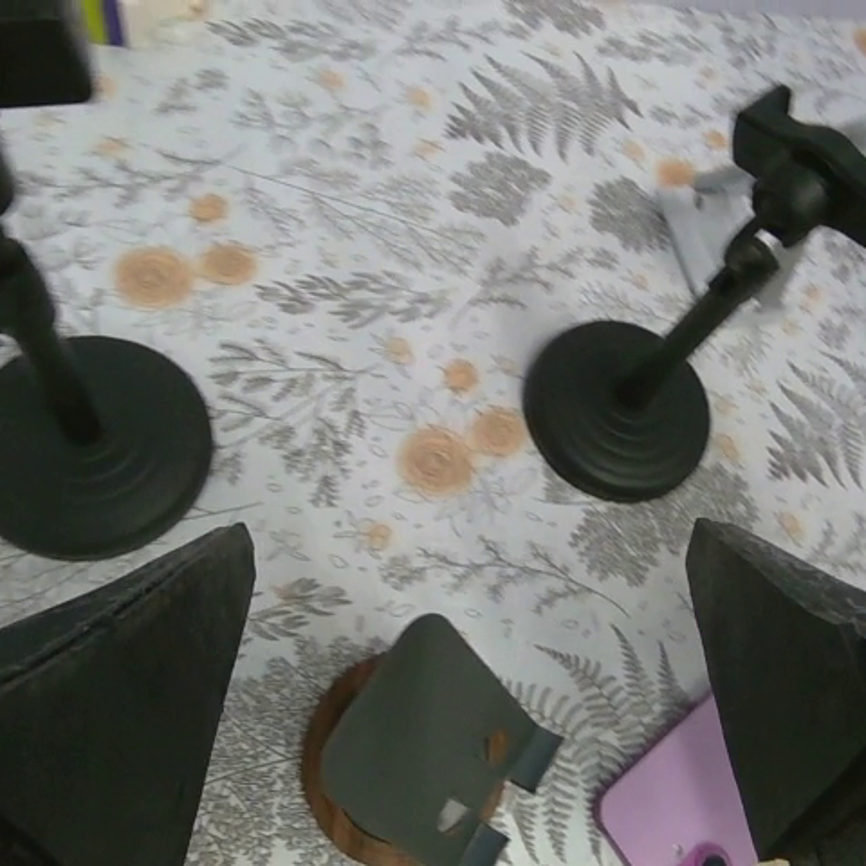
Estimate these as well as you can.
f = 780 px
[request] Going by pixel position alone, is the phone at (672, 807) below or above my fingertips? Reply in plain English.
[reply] The phone at (672, 807) appears below the fingertips in the photo.
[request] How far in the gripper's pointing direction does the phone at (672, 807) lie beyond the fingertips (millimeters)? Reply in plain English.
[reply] Along the gripper's pointing direction, the phone at (672, 807) lies ahead of the fingertips by 21 mm.
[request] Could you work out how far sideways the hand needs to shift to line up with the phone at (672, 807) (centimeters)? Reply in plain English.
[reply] Measured sideways from the fingers, the position of the phone at (672, 807) is 9.3 cm right.
